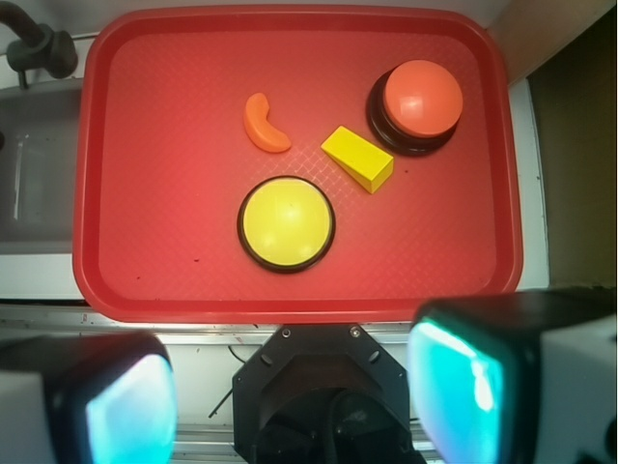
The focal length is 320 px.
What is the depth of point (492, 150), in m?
0.301
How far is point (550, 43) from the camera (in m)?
0.240
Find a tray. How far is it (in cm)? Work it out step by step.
Location: (170, 164)
Edges: (78, 164), (515, 164)
Span in the image = 515 - 78 = 437 px
Real span ~ 41.3 cm
Depth = focal length * real span / span in the image = 320 * 41.3 / 437 = 30.2 cm
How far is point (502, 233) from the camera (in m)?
0.294
